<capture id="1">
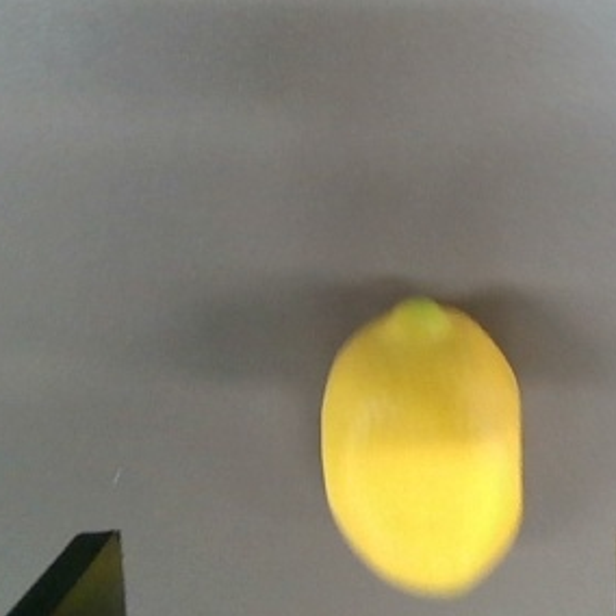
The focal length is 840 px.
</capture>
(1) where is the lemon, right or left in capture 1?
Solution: right
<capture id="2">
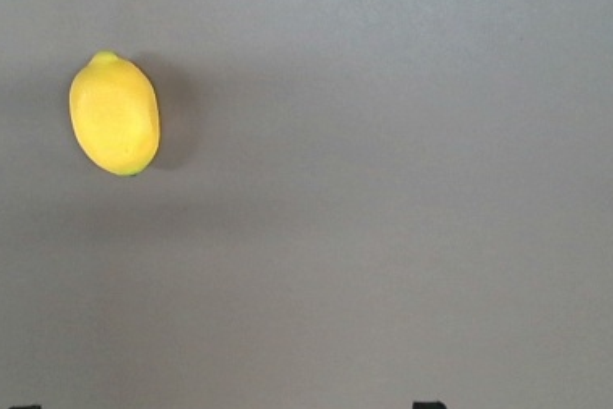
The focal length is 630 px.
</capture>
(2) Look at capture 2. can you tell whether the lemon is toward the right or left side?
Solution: left
